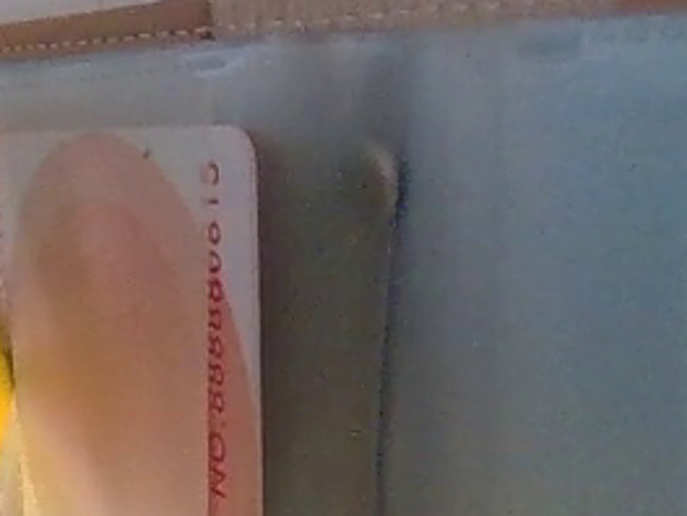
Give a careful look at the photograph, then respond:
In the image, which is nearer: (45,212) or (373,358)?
(373,358)

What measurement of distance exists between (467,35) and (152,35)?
4.2cm

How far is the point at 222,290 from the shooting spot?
0.085 m

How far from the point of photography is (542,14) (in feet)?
0.240

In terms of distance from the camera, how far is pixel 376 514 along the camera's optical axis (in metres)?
0.088

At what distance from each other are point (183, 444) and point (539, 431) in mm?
34

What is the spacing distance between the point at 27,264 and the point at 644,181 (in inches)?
2.81

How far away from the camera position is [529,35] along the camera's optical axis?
7.1 centimetres

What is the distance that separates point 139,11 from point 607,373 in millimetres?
62

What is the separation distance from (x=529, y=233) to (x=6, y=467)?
0.082 meters

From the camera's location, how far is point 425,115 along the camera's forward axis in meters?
0.077

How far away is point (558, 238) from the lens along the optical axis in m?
0.071

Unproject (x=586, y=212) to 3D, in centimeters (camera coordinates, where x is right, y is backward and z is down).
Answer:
(1.5, -6.9, -0.3)

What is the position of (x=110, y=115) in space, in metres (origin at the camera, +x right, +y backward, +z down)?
(-0.022, -0.097, -0.013)

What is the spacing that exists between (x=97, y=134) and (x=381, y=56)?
1.28 inches

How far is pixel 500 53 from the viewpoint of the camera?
7.2 centimetres

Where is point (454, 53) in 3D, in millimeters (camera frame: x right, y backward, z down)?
(7, -75, -14)

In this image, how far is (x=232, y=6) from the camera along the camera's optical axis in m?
0.096

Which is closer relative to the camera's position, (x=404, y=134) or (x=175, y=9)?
(x=404, y=134)

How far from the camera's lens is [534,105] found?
0.071m
